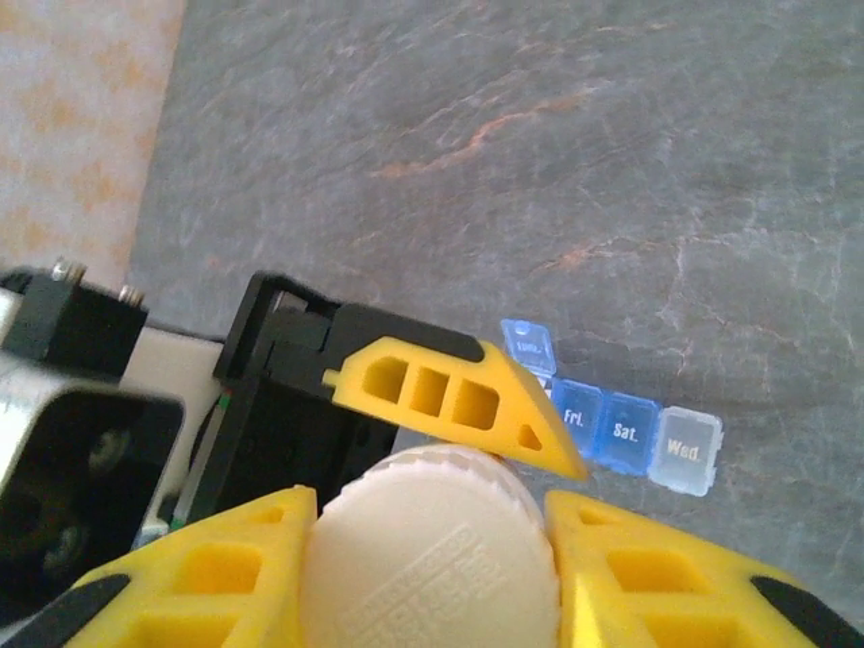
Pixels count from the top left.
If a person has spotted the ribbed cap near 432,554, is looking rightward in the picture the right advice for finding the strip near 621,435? Yes
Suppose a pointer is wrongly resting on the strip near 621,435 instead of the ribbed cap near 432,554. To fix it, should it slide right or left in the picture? Left
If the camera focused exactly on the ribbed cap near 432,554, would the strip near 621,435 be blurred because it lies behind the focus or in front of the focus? Behind the focus
